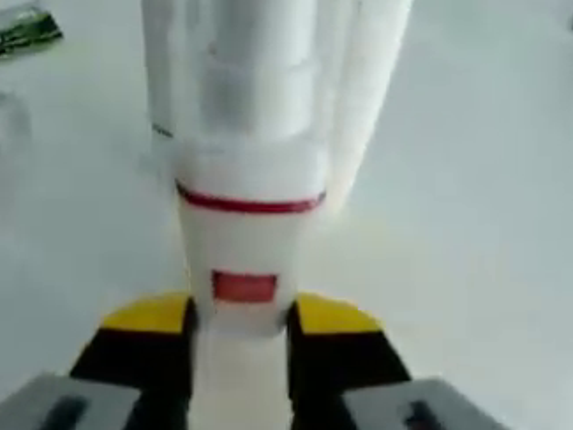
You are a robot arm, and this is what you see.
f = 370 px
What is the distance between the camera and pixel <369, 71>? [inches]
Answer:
4.2 in
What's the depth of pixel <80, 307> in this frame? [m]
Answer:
0.125 m
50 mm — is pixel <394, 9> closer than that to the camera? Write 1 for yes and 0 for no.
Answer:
0
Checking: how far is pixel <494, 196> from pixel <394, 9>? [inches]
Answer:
6.6 in
